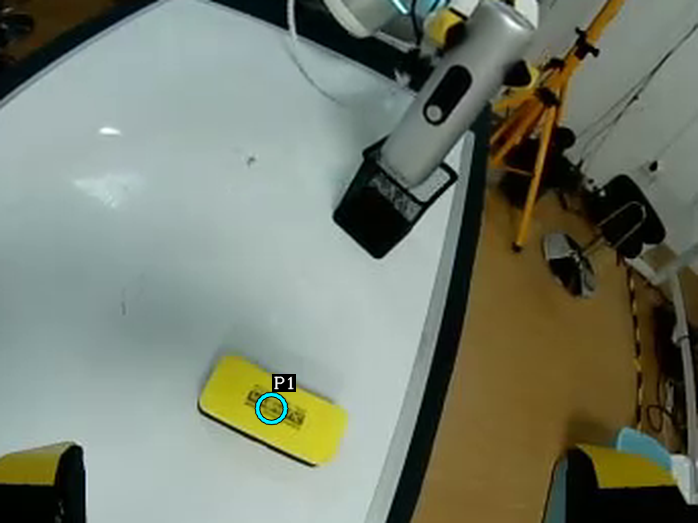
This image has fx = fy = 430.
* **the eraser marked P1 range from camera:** 12.1 in
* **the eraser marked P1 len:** 4.4 in
